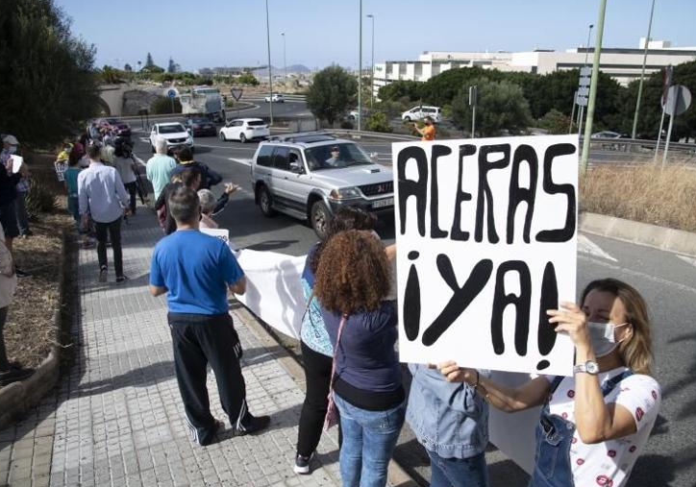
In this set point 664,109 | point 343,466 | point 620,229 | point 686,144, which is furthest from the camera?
point 686,144

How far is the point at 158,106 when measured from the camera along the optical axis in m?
59.7

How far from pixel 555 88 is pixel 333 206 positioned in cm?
6893

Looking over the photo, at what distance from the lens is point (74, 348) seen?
5743 millimetres

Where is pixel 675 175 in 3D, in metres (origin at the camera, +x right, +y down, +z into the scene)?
(6.79, -1.42, 10.81)

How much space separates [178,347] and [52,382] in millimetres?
2081

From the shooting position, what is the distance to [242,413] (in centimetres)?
403

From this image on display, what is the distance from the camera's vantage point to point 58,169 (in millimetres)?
12982

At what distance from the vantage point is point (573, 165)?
188cm

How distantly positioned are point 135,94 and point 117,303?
62.7m

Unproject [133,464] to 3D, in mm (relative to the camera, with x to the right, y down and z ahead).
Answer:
(-1559, 1604, 3770)

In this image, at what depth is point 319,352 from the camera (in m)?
3.18

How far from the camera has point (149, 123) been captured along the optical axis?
50837 millimetres

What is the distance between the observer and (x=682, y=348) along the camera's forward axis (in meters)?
5.42

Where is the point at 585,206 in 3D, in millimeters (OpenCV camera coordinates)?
(5072, -800, 11111)

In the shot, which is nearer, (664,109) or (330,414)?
(330,414)

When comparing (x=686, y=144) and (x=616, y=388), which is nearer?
(x=616, y=388)

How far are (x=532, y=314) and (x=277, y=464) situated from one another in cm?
250

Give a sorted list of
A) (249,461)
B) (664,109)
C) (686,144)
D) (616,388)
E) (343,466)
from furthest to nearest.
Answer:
(686,144) > (664,109) > (249,461) > (343,466) > (616,388)

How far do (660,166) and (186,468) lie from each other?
465 inches

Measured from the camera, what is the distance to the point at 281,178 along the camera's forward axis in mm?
11813

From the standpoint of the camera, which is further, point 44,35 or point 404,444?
point 44,35

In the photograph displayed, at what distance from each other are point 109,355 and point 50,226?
265 inches
